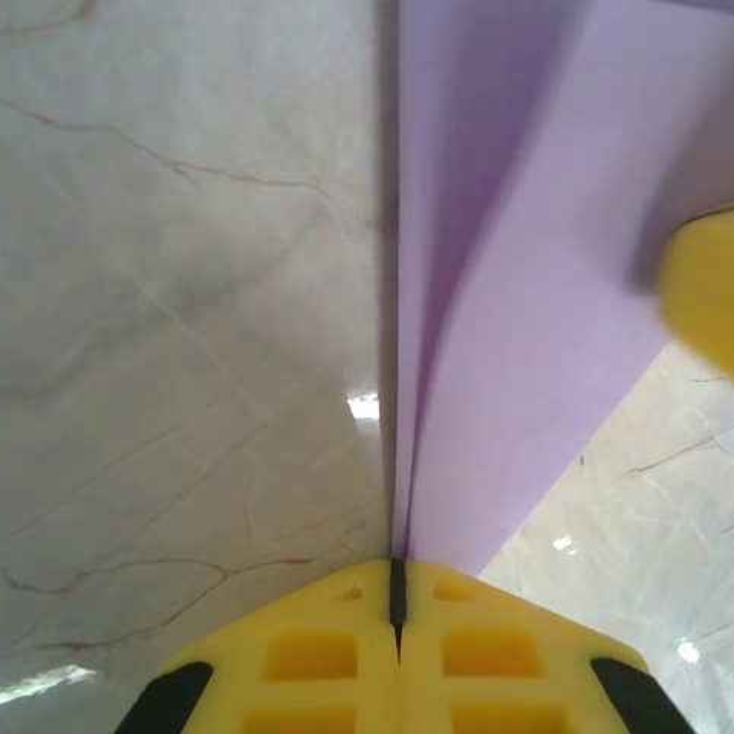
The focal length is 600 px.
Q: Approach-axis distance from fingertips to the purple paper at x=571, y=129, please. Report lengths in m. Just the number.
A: 0.016
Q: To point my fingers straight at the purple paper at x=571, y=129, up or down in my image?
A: up
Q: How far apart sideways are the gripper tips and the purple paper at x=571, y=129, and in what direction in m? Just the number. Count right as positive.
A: +0.023
